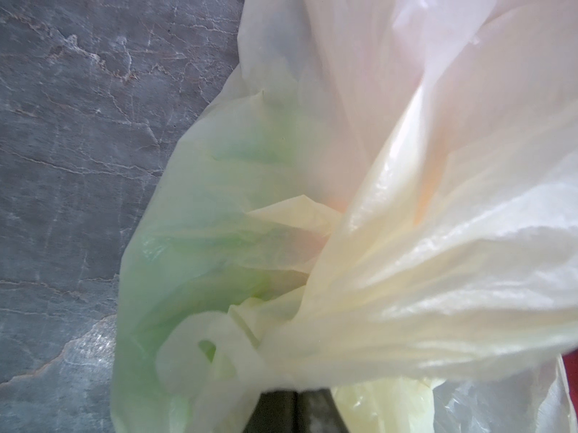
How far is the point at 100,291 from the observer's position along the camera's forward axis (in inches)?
5.62

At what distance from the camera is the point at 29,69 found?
137 mm

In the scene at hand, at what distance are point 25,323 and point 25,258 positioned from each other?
31mm

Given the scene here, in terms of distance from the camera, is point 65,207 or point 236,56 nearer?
point 65,207

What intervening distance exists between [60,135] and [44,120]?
0.01 meters

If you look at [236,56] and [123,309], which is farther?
[236,56]

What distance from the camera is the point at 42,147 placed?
0.14 m

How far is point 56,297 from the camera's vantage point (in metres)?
0.14

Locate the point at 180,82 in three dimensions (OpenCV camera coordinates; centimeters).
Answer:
(-7.3, -8.6, 16.4)

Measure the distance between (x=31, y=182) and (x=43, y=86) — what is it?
0.169ft

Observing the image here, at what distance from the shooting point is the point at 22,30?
13.7cm

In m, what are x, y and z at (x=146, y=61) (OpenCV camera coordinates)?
(-0.093, -0.096, 0.158)

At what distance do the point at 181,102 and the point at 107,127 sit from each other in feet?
0.15

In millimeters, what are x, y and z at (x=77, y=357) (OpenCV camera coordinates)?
(-115, 71, 138)

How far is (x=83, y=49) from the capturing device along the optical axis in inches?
5.75

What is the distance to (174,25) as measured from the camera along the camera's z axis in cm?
16.5

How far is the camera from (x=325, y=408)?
6.2cm

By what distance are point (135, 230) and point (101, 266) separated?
25mm

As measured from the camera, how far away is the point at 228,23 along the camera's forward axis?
178 mm

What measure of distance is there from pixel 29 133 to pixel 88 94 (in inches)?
1.41
